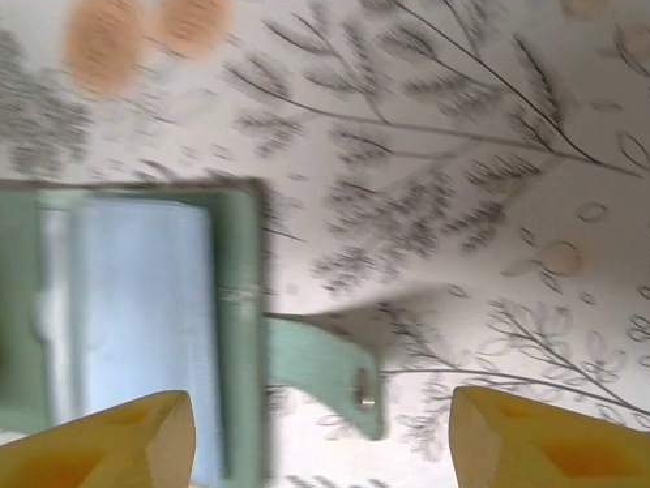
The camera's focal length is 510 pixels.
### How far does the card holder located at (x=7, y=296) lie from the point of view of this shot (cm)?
It's roughly 21.9 cm from the lens.

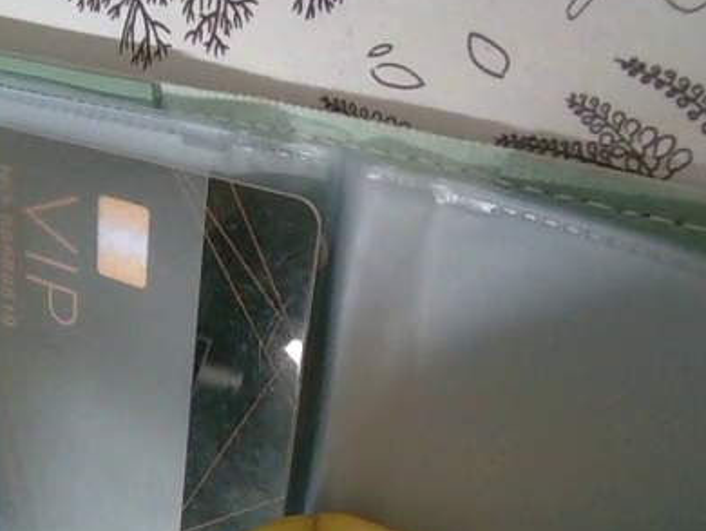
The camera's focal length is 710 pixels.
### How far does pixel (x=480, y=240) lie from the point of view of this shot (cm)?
It's roughly 7.5 cm from the lens.

